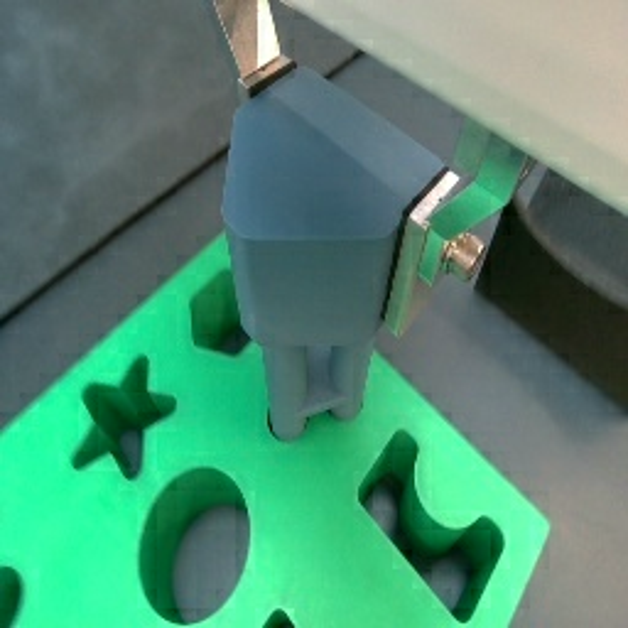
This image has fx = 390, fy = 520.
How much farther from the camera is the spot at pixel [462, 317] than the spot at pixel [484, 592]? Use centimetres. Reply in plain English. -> Depth-wise, the spot at pixel [462, 317] exceeds the spot at pixel [484, 592] by 12.6 centimetres.
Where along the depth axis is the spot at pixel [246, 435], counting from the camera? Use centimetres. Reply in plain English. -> The z-distance from the camera to the spot at pixel [246, 435] is 20.5 centimetres.
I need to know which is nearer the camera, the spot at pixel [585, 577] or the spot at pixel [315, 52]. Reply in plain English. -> Comparing the spot at pixel [585, 577] with the spot at pixel [315, 52], the nearer to the camera is the spot at pixel [585, 577].
